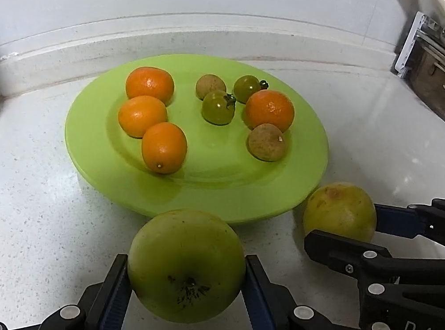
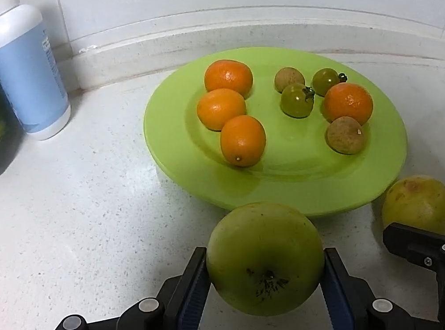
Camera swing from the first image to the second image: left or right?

left

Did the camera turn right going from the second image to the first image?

yes

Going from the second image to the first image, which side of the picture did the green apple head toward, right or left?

left

